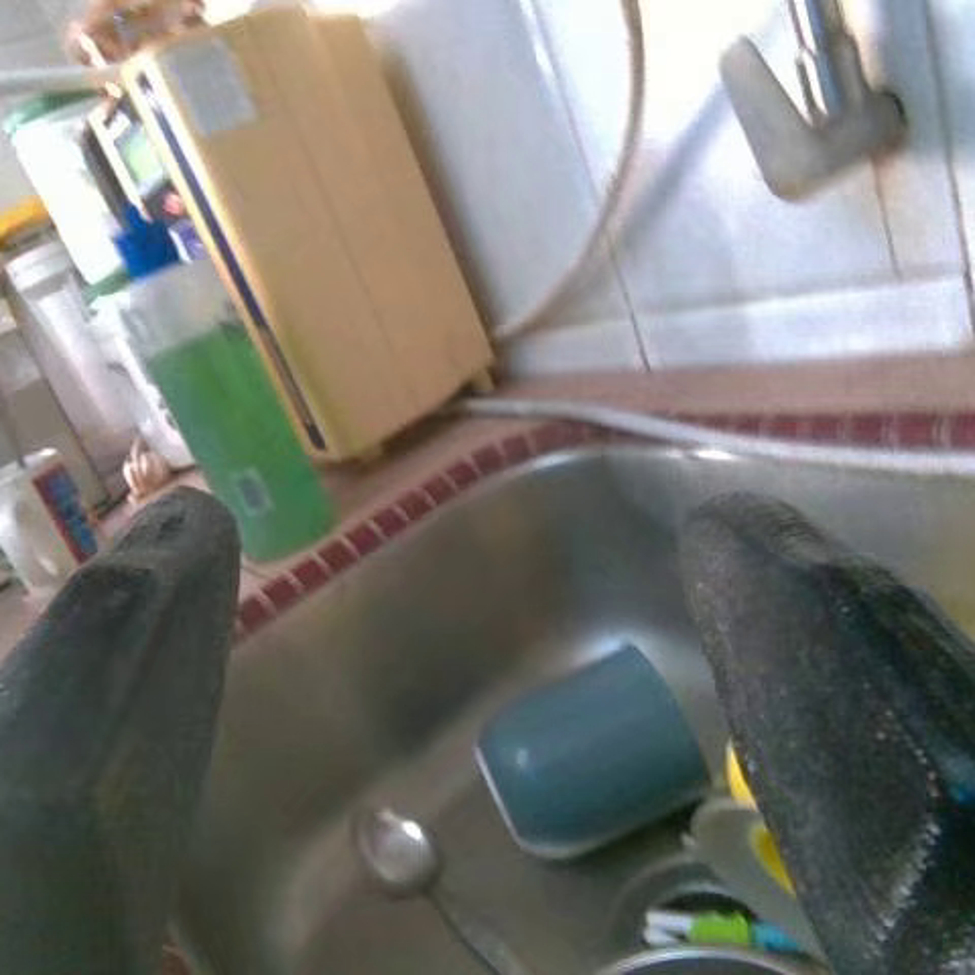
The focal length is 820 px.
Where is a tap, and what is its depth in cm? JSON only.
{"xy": [856, 120], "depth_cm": 32.3}
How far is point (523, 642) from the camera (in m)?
0.50
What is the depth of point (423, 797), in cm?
45.5
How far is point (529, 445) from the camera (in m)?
0.50
